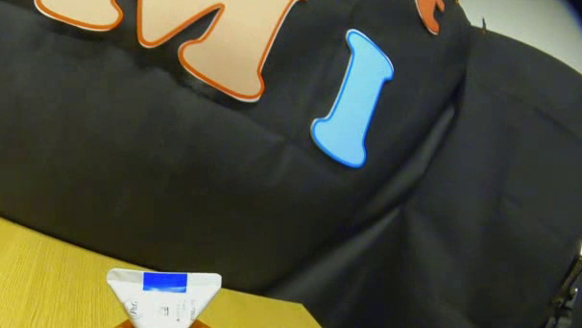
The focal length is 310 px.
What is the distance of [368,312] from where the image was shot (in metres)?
0.67

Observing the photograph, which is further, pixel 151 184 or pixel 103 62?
pixel 151 184

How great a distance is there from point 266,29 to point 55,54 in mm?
295

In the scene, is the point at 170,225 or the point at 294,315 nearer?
the point at 170,225

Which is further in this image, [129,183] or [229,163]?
[229,163]

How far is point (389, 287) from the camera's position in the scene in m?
0.67

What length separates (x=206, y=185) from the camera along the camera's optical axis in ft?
1.44

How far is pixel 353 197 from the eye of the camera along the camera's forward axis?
61.7 cm

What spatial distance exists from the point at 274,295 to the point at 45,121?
0.57 metres

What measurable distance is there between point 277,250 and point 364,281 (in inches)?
12.23

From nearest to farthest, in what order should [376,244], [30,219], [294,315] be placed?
[30,219] → [294,315] → [376,244]

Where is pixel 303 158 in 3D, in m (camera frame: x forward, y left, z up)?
(0.513, -0.022, 0.011)

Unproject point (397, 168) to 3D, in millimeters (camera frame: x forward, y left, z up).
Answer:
(657, -239, -6)

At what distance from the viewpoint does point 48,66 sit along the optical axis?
0.27 meters

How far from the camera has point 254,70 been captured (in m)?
0.43

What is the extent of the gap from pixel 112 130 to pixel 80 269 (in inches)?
8.88

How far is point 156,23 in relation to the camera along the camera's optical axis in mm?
330

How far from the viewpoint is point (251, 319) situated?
1.542 feet

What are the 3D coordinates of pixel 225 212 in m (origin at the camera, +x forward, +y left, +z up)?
(0.468, 0.102, -0.085)

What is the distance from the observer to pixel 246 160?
462mm

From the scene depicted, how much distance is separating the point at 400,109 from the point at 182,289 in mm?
600

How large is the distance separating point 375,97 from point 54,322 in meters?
0.63

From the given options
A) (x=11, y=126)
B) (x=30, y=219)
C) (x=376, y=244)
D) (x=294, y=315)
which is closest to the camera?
(x=11, y=126)
